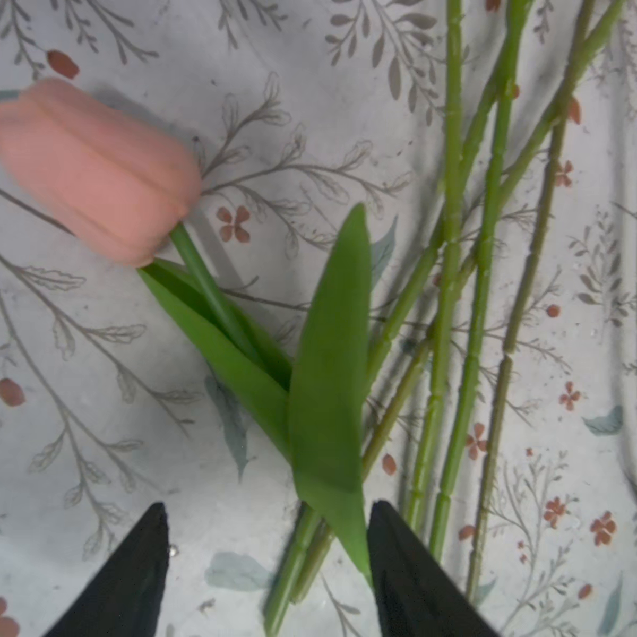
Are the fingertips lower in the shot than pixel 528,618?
no
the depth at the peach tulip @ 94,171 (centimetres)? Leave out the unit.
7.8
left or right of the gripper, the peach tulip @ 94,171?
left
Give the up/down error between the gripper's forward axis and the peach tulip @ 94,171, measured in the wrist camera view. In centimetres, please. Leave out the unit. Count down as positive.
-8.0
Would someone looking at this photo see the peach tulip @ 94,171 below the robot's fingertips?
no
